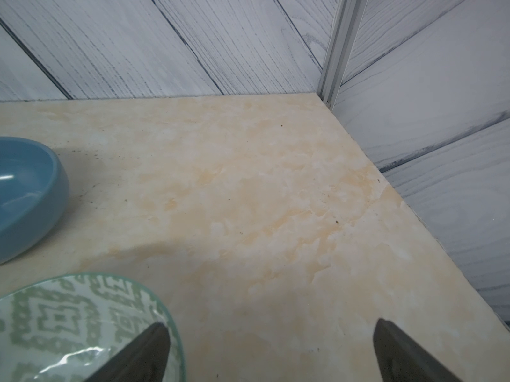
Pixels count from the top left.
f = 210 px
1. If this photo were flipped left to right, which half would the blue bowl at pixel (18, 175) appear in, right or left?
right
2. If one arm comes in from the left edge of the photo and another from the right, which arm is nearer to the patterned bowl at pixel (48, 333), right or left?
left
